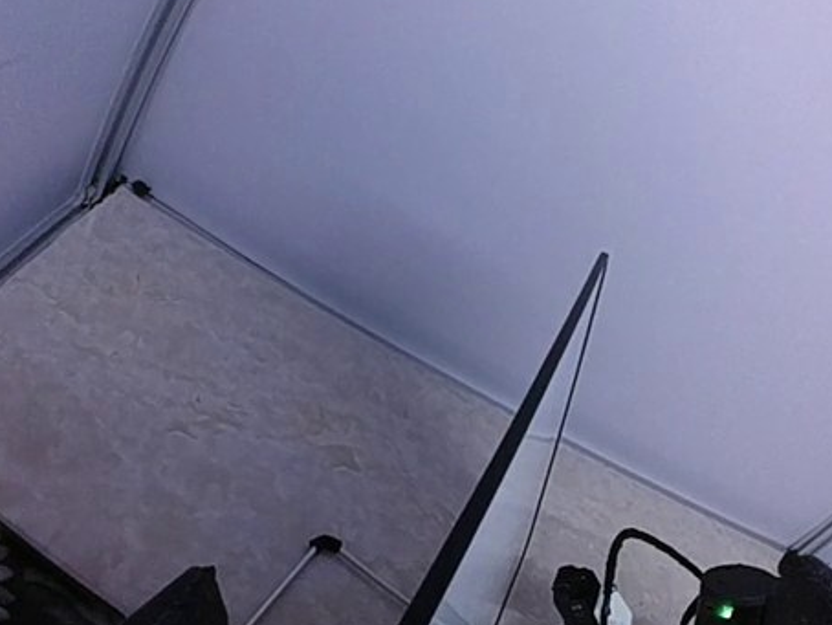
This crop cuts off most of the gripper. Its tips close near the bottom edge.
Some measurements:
In this image, the black patterned tray near x=48, y=618 sits on the gripper's left.
The forward distance from the fingertips along the gripper's axis to the black patterned tray near x=48, y=618 is 10.0 cm.
